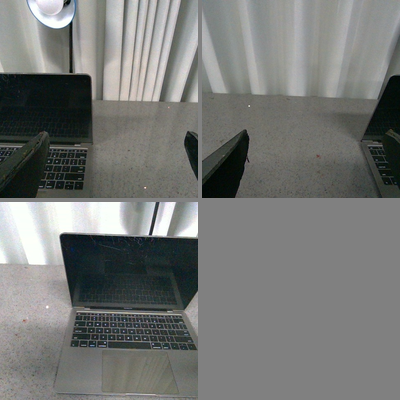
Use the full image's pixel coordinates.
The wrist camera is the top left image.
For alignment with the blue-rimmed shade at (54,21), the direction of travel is left.
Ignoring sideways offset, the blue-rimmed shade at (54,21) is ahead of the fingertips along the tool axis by 362 mm.
